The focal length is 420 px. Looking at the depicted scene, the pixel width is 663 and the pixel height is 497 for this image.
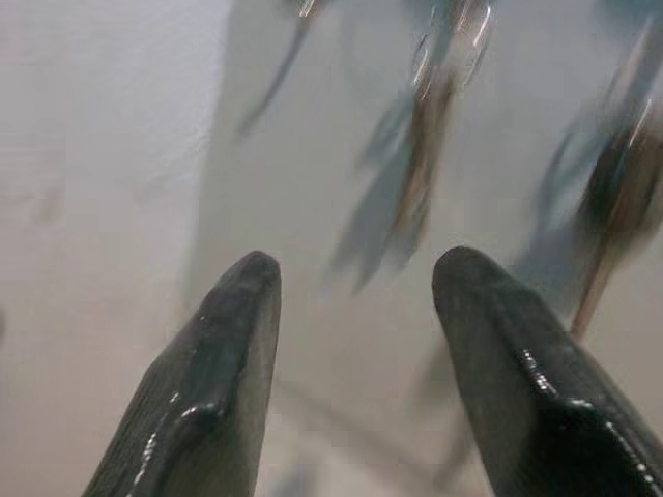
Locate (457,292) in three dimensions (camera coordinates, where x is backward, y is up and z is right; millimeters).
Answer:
(-87, -10, 26)

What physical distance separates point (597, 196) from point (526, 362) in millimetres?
89

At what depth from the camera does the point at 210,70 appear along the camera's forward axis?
215 mm

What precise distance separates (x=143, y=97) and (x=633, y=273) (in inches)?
10.02

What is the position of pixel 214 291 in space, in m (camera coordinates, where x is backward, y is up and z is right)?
(-0.078, -0.009, -0.022)

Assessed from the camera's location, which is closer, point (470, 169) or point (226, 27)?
point (470, 169)

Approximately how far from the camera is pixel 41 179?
0.33m

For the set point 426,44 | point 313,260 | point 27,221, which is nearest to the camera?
point 426,44

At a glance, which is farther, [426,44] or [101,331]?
[101,331]

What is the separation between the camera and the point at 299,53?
0.597 ft

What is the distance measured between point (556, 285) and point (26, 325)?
1.346 ft

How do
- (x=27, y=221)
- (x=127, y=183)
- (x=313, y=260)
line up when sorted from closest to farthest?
(x=313, y=260), (x=127, y=183), (x=27, y=221)

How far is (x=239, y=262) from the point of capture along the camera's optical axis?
3.78 inches

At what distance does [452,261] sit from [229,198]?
146 mm

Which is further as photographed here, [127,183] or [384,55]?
[127,183]

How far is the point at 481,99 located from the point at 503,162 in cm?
2.3

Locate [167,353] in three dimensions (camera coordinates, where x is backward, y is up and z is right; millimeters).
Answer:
(-67, -17, -26)

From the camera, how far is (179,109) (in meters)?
0.23

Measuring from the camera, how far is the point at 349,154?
0.17m

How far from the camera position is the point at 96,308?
0.967ft

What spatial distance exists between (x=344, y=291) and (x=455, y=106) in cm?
8.4

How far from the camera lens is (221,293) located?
75 millimetres

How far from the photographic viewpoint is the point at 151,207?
251 mm
